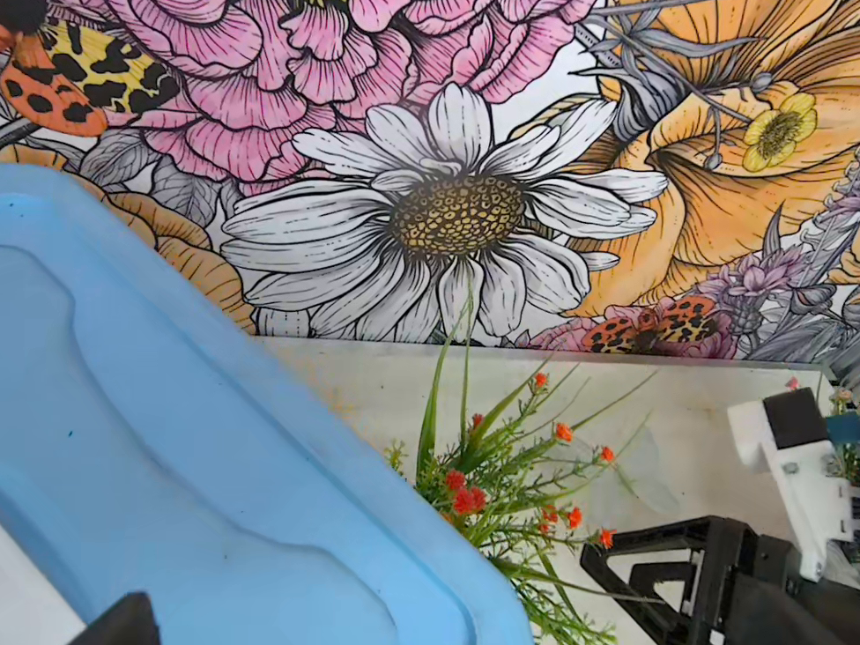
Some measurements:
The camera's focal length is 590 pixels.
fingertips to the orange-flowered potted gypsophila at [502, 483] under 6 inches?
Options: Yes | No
No

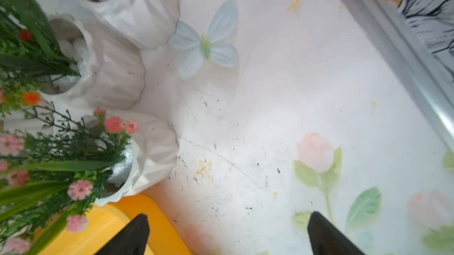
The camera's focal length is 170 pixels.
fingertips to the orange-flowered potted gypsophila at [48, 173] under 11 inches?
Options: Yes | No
Yes

